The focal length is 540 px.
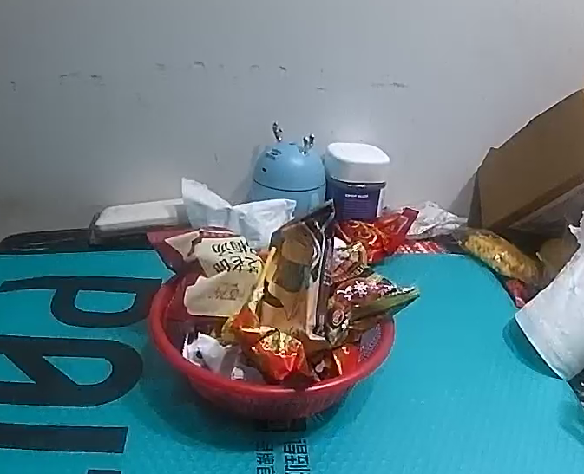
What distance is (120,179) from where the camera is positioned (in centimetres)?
63.3

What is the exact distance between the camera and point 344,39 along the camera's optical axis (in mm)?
595

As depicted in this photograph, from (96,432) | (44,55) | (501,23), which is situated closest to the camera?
(96,432)

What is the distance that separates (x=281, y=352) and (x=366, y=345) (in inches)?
3.32

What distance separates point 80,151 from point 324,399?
443mm

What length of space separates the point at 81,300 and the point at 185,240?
15.7cm

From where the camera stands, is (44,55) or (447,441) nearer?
(447,441)

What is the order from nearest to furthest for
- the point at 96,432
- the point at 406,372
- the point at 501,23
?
the point at 96,432
the point at 406,372
the point at 501,23

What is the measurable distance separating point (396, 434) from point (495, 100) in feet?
1.55

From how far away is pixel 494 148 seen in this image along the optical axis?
66.8 centimetres

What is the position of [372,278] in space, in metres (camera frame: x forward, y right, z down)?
(0.371, 0.057, 0.028)

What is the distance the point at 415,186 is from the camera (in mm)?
687

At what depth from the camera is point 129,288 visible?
50.2 centimetres

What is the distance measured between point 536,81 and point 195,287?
0.54 m

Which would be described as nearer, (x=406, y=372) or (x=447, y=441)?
(x=447, y=441)

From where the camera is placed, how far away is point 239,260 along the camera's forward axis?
1.231ft

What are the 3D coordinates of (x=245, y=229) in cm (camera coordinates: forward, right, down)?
(57.4, -5.0, -0.9)

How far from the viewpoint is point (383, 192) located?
623mm

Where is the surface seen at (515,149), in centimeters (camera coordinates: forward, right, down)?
(59.1, 26.1, -11.4)

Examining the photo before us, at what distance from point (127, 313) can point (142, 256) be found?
4.07 inches

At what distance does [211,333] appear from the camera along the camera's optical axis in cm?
37.0

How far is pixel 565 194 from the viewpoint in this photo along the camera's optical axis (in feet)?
1.70

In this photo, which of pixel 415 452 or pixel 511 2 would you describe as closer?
pixel 415 452
